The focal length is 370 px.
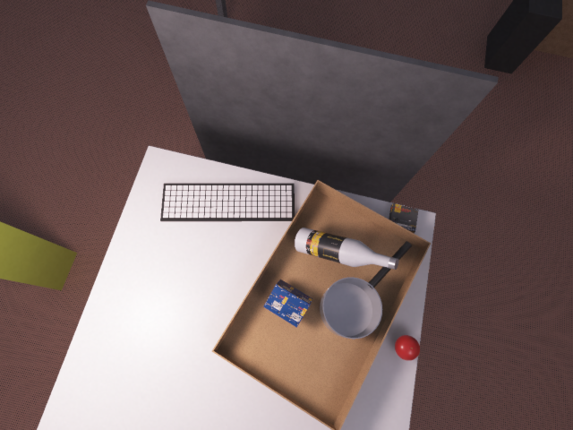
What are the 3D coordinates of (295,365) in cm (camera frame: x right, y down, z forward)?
(2.5, 44.2, 109.8)

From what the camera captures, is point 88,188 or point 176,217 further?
point 88,188

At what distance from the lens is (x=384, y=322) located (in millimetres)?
1136

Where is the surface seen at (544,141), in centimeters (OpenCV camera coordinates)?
(156.7, -44.3, 227.3)

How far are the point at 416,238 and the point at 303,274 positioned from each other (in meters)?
0.369

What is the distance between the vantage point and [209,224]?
1220 mm

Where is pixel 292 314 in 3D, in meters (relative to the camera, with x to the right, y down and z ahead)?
(0.017, 0.287, 1.077)

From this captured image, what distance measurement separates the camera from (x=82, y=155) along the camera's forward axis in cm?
214.9

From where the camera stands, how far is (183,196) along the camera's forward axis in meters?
1.228

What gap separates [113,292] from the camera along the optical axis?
114.6 cm

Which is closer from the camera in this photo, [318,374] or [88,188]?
[318,374]

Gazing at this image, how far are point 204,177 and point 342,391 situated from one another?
31.30 inches

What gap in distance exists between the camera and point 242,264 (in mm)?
1184

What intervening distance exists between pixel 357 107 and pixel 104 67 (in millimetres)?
1804

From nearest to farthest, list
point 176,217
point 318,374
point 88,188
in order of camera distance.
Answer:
point 318,374 → point 176,217 → point 88,188

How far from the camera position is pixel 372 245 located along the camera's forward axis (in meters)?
1.213

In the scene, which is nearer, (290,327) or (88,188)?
(290,327)

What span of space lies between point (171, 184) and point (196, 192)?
0.295ft

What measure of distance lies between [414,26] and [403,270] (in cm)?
200.5

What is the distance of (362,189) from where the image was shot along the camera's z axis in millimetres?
1944

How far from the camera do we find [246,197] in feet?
4.049

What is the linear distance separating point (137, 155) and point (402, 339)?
5.761 feet

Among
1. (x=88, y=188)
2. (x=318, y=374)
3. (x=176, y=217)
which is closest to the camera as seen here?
(x=318, y=374)
